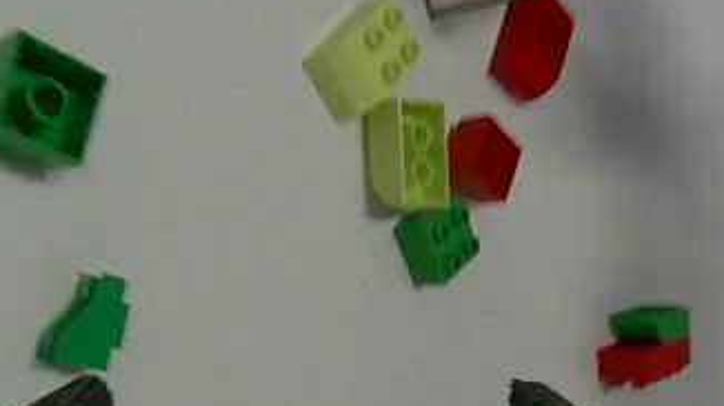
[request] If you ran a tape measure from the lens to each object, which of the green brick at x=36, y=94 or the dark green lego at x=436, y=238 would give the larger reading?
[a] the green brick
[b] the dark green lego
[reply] b
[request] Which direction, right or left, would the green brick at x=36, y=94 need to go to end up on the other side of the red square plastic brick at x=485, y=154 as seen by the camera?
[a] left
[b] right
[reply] b
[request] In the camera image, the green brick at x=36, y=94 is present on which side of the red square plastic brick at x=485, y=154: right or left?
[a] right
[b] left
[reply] b
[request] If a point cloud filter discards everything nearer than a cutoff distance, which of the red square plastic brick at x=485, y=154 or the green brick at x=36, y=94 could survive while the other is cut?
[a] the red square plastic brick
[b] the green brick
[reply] a
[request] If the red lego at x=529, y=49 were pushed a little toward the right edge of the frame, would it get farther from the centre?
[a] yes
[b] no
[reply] a
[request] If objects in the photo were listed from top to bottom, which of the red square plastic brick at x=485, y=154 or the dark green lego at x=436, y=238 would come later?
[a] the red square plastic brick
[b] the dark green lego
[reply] b
